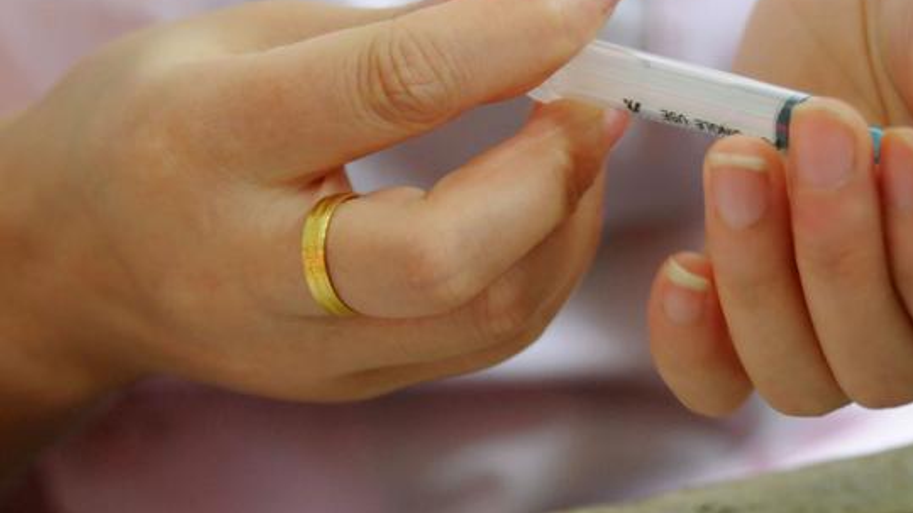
**Question:** What depth would a depth sensor at the camera report for the syringe seen at x=675, y=92?
**Answer:** 360 mm.

**Question:** Set the gripper width for the syringe seen at x=675, y=92: how wide is it?
**Answer:** 11 mm.

